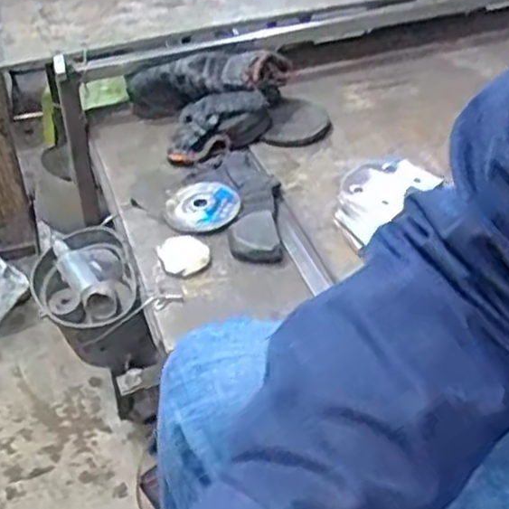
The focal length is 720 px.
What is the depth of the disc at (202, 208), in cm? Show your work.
Endpoints: (163, 209), (240, 209)
True size ≈ 8.6 cm
Size in the image = 240 − 163 = 77 px
Depth = focal length × true size ÷ size in the image = 720 × 8.6 ÷ 77 = 80.4 cm
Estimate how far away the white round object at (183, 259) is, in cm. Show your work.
Endpoints: (157, 255), (210, 255)
True size ≈ 5.5 cm
Size in the image = 210 − 157 = 53 px
Depth = focal length × true size ÷ size in the image = 720 × 5.5 ÷ 53 = 74.7 cm
